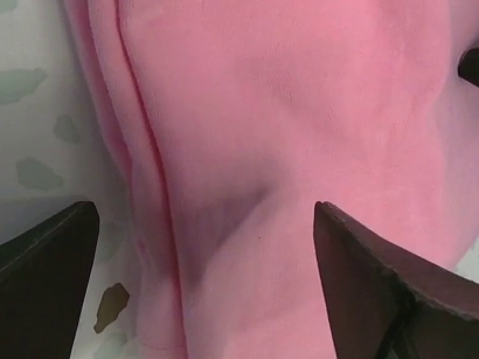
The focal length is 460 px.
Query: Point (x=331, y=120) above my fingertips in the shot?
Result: Yes.
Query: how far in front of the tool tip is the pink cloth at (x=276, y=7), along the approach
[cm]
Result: I'd say 5 cm.
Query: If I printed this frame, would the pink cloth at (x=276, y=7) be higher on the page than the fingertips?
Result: Yes.
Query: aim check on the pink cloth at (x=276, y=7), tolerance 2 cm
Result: no
